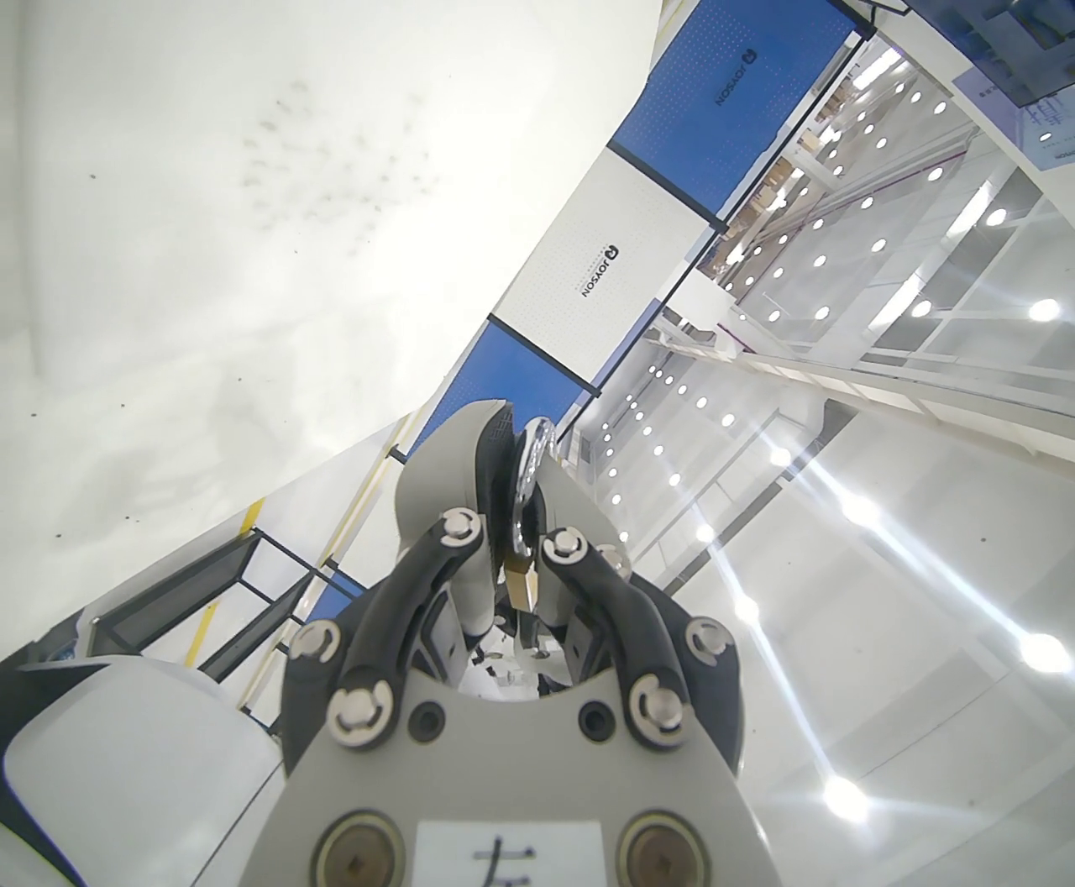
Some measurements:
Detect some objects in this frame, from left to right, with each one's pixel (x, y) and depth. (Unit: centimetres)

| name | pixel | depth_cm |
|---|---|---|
| black metal frame | [225, 660] | 170.3 |
| blue partition panel | [331, 601] | 474.3 |
| blue partition panel | [498, 366] | 337.9 |
| white partition panel | [610, 250] | 291.7 |
| blue partition panel | [723, 90] | 244.5 |

